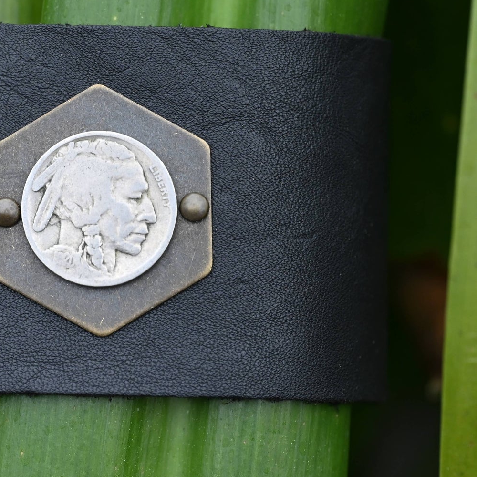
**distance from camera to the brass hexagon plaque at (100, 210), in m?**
I'd say 0.14 m.

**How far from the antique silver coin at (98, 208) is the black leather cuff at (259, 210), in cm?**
2 cm

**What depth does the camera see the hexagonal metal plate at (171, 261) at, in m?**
The depth is 0.15 m.

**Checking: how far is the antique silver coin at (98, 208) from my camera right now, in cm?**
Around 14 cm.

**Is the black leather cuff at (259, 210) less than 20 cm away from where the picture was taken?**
yes

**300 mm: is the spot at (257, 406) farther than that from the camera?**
no

